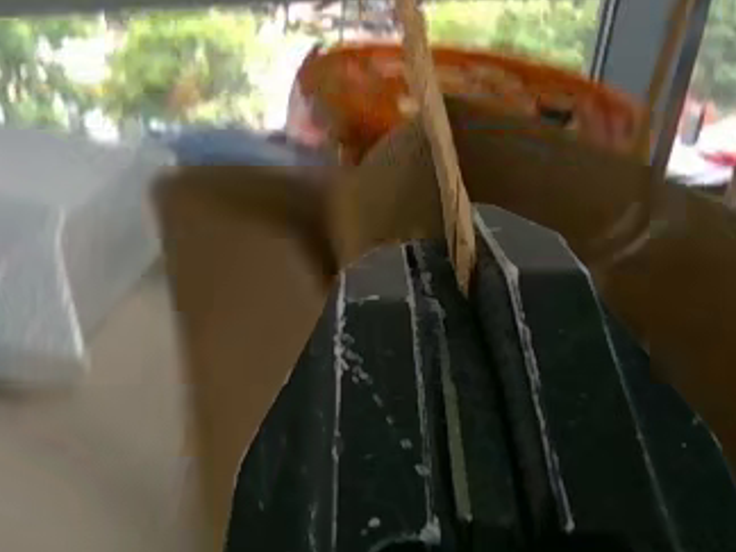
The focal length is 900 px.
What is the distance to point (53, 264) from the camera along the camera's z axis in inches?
15.13

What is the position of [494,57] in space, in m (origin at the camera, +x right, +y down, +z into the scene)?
(0.110, -0.191, 0.779)

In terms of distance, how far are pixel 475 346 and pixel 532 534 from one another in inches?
0.69

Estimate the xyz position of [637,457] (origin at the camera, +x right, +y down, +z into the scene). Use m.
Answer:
(0.018, 0.012, 0.061)

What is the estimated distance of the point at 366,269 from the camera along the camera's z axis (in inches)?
3.15

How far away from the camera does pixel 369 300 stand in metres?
0.073

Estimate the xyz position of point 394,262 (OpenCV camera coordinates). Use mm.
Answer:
(2, -1, 82)

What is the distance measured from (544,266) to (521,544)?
0.025 m

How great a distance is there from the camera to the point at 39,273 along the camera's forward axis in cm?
38.4

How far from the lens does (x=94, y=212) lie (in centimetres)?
41.7

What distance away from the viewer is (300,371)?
0.069 m

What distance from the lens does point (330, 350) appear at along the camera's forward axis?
0.226 ft

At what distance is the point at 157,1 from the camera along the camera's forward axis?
0.746 meters

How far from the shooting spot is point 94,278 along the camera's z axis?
0.431m
